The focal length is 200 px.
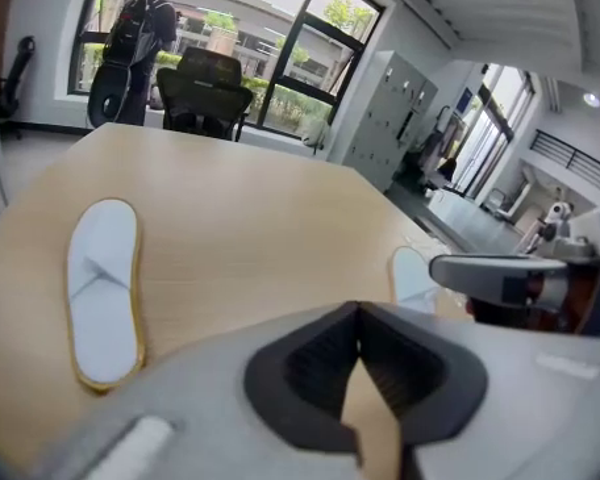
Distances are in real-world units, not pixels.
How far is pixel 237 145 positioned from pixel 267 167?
0.574ft

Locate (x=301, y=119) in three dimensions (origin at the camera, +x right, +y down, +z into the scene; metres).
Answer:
(-0.034, -1.619, 2.382)

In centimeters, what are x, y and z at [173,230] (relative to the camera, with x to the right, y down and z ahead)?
(-19.4, -0.9, 29.3)

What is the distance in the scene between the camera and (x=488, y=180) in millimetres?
4151

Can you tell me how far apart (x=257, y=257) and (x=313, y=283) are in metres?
0.09

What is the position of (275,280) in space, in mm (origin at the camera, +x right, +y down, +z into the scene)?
(-35, 57, 286)

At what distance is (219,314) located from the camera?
8.92 inches

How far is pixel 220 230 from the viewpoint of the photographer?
32.6cm

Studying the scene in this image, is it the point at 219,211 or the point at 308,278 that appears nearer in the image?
the point at 308,278

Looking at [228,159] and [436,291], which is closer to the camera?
[436,291]

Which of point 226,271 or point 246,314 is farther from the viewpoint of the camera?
point 226,271

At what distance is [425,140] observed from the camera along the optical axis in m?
2.45

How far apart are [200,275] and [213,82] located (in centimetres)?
100.2

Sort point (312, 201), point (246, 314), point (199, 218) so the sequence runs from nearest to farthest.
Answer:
point (246, 314), point (199, 218), point (312, 201)

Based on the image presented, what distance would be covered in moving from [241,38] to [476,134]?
507.2 cm

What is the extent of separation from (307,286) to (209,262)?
0.14 metres

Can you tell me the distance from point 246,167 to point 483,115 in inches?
210.54

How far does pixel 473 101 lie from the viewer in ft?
7.41

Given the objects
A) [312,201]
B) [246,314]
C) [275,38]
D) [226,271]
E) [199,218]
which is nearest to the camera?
[246,314]

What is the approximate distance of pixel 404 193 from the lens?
2847 mm

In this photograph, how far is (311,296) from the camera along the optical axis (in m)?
0.28

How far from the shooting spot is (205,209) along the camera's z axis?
1.155ft

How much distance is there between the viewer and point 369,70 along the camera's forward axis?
65.52 inches
